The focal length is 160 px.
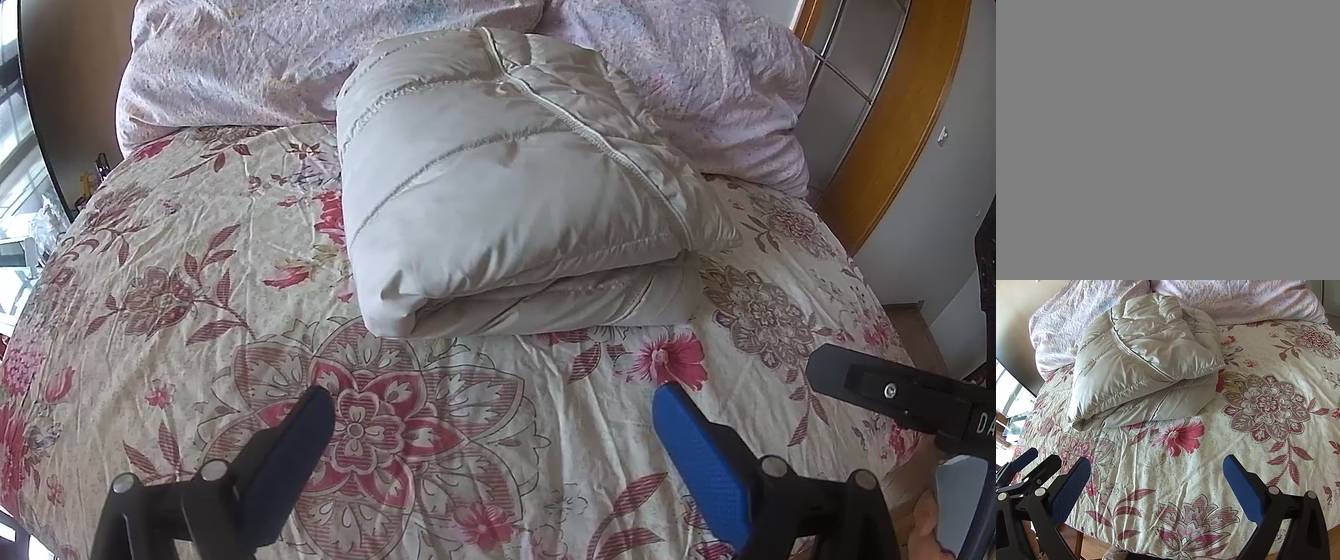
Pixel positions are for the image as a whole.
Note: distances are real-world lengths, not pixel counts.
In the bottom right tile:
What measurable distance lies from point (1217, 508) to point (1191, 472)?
0.062 meters

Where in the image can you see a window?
[999, 387]

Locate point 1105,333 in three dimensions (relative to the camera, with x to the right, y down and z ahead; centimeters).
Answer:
(-13.0, -18.3, 28.1)

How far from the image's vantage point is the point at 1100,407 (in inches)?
9.09

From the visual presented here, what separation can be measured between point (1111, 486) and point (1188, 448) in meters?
0.137

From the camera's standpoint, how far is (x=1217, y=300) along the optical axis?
1.079 ft

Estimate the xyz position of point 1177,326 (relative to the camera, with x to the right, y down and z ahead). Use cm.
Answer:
(1.9, -15.3, 22.9)

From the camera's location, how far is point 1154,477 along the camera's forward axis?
0.727 ft

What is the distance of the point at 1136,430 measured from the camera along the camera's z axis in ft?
0.902

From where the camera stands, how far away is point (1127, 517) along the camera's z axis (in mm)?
199

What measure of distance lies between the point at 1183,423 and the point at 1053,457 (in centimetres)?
19.1

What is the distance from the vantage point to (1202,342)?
0.226m

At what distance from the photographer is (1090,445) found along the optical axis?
0.950 ft

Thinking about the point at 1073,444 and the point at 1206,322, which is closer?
the point at 1206,322

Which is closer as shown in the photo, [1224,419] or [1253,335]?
[1224,419]

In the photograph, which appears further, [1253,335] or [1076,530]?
[1253,335]

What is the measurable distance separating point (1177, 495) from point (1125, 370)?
0.185 meters

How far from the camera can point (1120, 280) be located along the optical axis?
31.6 centimetres
